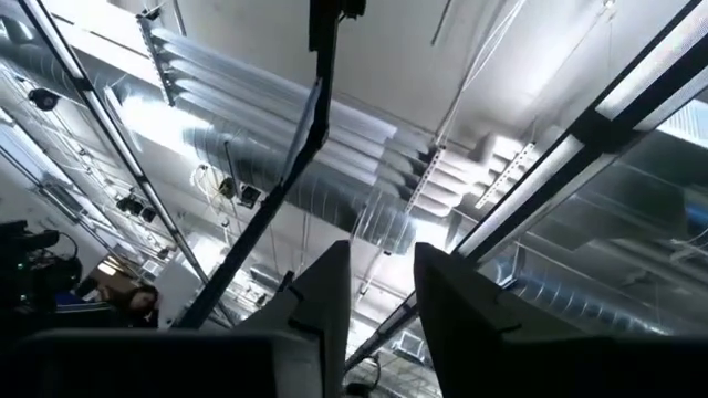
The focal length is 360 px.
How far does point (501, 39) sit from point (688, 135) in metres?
0.660

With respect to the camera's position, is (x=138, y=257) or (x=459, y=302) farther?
(x=138, y=257)

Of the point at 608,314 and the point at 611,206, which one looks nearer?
the point at 611,206

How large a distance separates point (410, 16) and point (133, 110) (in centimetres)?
213.6

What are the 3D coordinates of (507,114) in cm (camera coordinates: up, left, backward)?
(32.3, -61.1, -140.6)

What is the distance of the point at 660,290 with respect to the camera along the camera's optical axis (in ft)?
5.718

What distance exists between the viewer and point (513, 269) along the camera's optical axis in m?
1.892

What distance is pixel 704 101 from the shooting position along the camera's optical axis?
1.048 metres

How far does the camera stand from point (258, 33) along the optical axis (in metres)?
1.619

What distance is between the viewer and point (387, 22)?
1.309m

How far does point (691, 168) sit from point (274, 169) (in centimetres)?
200.4

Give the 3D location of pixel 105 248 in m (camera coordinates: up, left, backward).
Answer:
(-0.680, 3.231, -4.655)

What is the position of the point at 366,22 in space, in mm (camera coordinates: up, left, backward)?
(653, -55, -1340)

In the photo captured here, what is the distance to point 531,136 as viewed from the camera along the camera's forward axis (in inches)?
56.41

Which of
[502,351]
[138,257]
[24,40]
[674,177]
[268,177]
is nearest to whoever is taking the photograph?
[502,351]

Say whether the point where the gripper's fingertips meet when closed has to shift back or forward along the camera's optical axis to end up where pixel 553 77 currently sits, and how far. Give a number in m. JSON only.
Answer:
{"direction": "forward", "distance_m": 1.119}

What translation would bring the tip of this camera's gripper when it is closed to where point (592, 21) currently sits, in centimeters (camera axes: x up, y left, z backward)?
(54.3, -71.0, -95.3)

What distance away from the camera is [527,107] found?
1.352m

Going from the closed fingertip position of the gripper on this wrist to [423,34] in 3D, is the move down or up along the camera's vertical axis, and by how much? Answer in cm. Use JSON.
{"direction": "up", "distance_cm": 60.4}

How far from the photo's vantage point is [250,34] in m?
1.643

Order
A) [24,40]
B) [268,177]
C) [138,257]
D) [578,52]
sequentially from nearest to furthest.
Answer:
[578,52], [268,177], [24,40], [138,257]

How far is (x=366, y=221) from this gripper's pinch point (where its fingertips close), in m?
2.148

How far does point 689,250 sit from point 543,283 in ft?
1.984

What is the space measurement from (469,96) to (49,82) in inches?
119.54

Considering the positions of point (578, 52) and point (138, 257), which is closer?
point (578, 52)

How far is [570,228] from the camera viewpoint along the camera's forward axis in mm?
1671

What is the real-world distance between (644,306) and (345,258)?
2.410 metres
